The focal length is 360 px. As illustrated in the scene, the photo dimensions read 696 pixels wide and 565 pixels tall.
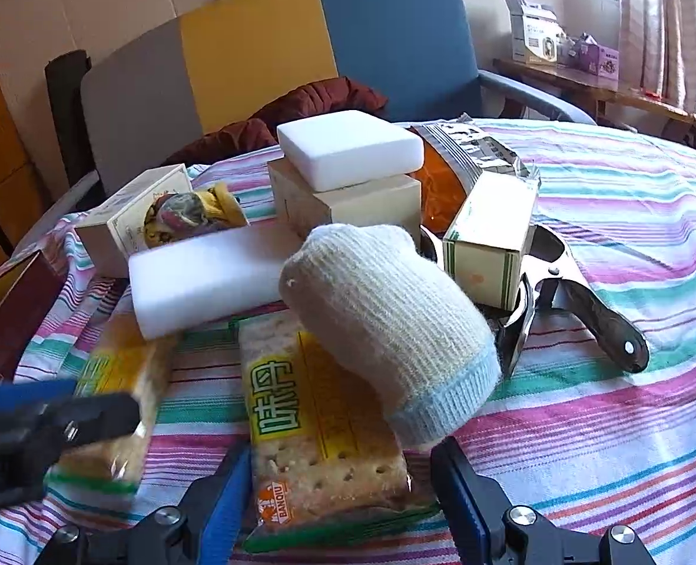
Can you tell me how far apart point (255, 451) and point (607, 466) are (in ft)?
0.413

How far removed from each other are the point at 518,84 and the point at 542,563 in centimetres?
93.4

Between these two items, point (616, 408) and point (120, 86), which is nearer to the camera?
point (616, 408)

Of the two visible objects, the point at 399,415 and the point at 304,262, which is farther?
the point at 304,262

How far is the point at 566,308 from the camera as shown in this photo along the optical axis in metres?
0.156

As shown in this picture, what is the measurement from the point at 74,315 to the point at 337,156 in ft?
0.685

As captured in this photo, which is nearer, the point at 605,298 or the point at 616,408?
the point at 616,408

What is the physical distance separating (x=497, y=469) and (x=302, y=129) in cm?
20.4

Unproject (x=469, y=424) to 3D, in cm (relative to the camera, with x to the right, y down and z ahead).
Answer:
(4.5, 5.1, 12.0)

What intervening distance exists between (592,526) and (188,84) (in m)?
1.086

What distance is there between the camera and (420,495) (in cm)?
9.4

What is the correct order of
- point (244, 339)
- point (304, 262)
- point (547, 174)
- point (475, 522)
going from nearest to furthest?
point (475, 522), point (304, 262), point (244, 339), point (547, 174)

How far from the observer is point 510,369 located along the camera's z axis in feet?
0.435

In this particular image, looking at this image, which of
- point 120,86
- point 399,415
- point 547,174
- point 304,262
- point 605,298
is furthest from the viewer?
point 120,86

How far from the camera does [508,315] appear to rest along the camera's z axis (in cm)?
13.7

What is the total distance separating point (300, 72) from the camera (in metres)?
0.812

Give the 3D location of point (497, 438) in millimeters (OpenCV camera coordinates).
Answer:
(55, 54, 114)

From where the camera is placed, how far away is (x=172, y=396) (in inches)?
5.88

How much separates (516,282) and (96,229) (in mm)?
263

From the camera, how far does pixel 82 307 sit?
213mm

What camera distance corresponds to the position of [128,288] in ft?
0.757

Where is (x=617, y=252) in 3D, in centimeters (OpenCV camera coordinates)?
(17.8, -2.9, 19.2)

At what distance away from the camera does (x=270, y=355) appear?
0.432 feet
